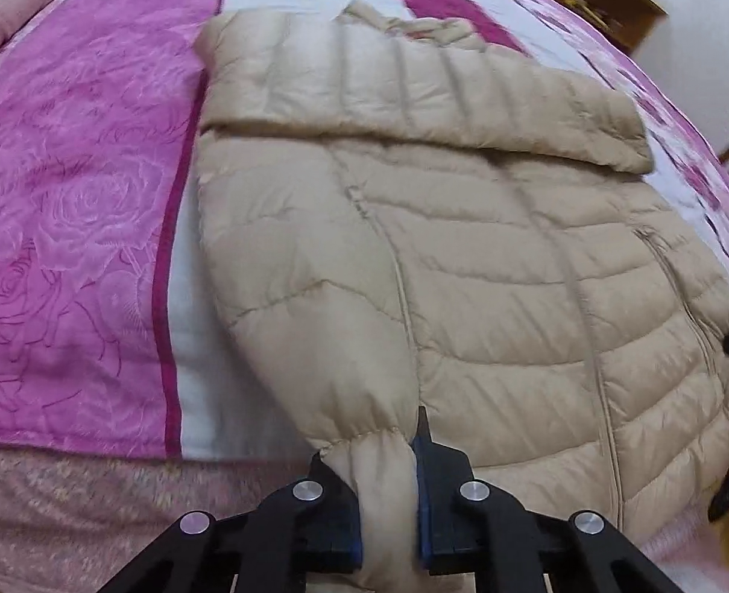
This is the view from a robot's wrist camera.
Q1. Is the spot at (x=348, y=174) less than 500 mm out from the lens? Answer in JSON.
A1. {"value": true}

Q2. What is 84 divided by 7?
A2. 12

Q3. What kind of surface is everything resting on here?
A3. A bed with a patterned cover

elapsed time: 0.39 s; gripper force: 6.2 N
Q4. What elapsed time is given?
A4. The elapsed time is 0.39 s.

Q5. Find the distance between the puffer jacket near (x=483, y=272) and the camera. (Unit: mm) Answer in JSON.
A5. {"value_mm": 196}

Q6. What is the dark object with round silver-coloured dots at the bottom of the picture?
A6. It is a two-fingered gripper.

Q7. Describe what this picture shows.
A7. A black gripper is holding part of a beige quilted jacket that lies partly folded on a pink, purple and white bedspread.

